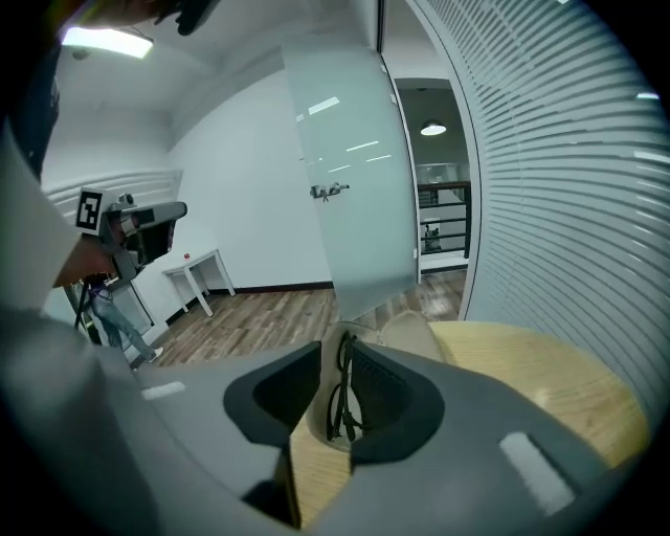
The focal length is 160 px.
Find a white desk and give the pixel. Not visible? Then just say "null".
(197, 262)
